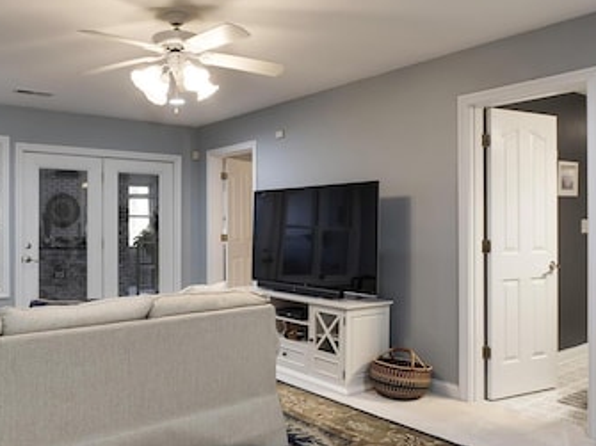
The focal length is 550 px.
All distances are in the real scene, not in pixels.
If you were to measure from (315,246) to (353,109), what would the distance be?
1.18 metres

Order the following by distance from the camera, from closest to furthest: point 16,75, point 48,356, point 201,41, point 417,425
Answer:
point 48,356 < point 201,41 < point 417,425 < point 16,75

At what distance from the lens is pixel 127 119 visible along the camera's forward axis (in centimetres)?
584

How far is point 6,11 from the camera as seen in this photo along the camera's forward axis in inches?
109

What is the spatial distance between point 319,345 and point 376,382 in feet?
1.59

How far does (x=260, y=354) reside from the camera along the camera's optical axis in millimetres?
2926

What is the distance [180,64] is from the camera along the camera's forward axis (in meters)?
2.88

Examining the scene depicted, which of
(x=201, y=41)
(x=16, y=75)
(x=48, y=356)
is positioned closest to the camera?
(x=48, y=356)

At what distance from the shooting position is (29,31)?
3084 mm

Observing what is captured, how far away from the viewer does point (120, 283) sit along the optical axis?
231 inches

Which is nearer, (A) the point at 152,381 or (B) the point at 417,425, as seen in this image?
(A) the point at 152,381

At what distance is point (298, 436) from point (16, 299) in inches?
133

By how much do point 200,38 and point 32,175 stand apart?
3.41 metres

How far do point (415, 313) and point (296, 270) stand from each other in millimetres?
998

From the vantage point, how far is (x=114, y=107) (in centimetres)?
525

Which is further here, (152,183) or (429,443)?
(152,183)

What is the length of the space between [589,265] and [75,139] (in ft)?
15.1

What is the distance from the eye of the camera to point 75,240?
5.53 m

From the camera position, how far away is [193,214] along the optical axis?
6.35 metres

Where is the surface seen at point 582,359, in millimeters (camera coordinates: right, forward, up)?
(2453, 5264, -1202)

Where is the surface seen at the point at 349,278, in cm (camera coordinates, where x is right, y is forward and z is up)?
(36, 423, -41)

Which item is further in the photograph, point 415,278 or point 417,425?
point 415,278

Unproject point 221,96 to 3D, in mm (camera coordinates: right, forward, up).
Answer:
(-722, 4960, 1163)
